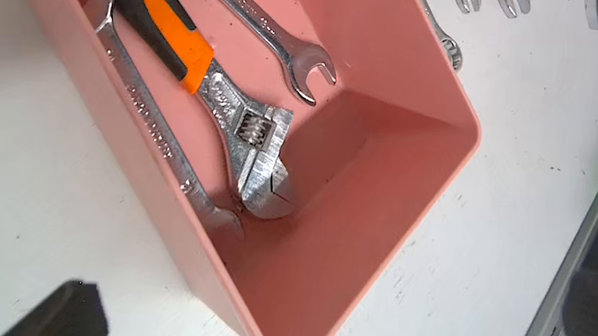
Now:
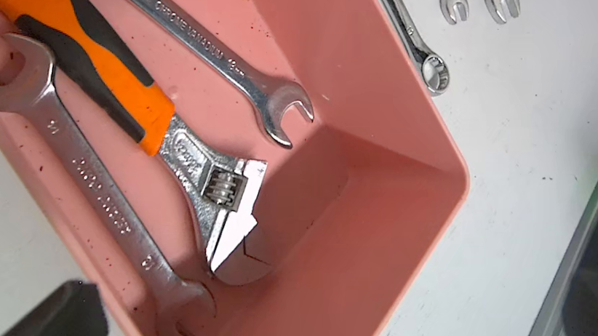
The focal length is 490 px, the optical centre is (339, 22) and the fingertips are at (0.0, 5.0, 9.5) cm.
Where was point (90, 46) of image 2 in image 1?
out of view
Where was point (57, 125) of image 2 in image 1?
[113, 54]
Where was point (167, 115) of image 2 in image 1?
[207, 58]
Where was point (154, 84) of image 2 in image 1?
[197, 30]
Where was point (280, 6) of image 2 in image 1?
out of view
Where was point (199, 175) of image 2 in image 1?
[233, 116]
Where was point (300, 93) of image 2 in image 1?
[324, 57]
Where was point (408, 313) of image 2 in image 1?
[419, 275]
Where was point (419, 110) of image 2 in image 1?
[440, 76]
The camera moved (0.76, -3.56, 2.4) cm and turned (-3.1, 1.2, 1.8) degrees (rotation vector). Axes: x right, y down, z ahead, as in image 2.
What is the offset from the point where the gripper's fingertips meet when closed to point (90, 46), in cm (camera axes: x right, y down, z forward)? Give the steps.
In image 1: out of view, so can't triangulate
Depth ≈ 22.0 cm
Right of the camera = (x − centre x) × depth / focal length = (90 − 339) × 22.0 / 490 = -11.2 cm
Down from the camera = (y − centre y) × depth / focal length = (46 − 22) × 22.0 / 490 = 1.1 cm
Offset = (right, down, depth) − fingertips = (-11.2, 1.1, 22.0) − (0.0, 5.0, 9.5) = (-11.2, -3.9, 12.5) cm
Between the fingers? no
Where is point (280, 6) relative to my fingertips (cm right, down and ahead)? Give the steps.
In image 1: out of view, so can't triangulate
Depth ≈ 28.1 cm
Right of the camera = (x − centre x) × depth / focal length = (280 − 339) × 28.1 / 490 = -3.4 cm
Down from the camera = (y − centre y) × depth / focal length = (6 − 22) × 28.1 / 490 = -0.9 cm
Offset = (right, down, depth) − fingertips = (-3.4, -0.9, 28.1) − (0.0, 5.0, 9.5) = (-3.4, -5.9, 18.6) cm
Between the fingers? no
